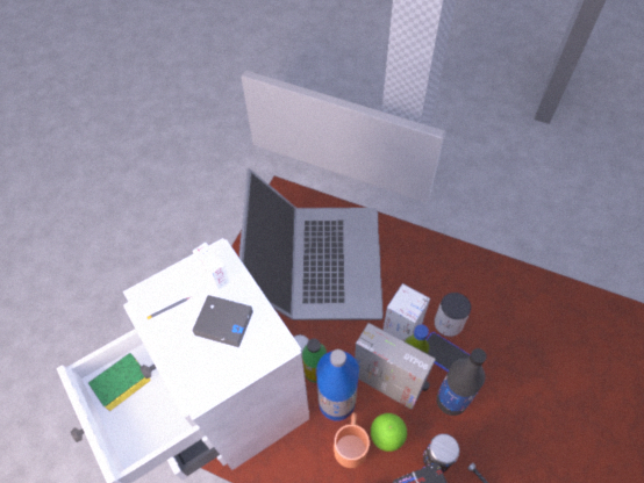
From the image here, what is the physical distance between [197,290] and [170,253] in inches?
57.35

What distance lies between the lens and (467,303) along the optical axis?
1414mm

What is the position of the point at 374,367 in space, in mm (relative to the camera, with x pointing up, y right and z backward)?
(-285, 119, -1304)

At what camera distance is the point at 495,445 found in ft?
4.403

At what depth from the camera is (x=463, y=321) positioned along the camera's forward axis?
141.2cm

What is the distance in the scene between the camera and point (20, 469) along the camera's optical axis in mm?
2014

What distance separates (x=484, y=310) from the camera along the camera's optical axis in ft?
5.000

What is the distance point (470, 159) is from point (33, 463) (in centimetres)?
217.7

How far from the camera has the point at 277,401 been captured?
1.135 meters

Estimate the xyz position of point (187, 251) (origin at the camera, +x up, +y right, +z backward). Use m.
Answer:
(-0.043, -0.572, -2.477)

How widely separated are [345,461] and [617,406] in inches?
26.47

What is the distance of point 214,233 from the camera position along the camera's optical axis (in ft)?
8.272

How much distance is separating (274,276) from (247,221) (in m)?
0.160

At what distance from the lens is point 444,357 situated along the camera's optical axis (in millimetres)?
1449

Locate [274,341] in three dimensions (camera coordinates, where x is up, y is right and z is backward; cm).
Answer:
(-17.7, -8.3, -102.0)

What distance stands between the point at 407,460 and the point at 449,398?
177 millimetres

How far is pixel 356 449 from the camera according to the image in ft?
4.388

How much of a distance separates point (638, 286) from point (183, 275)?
2.001 m
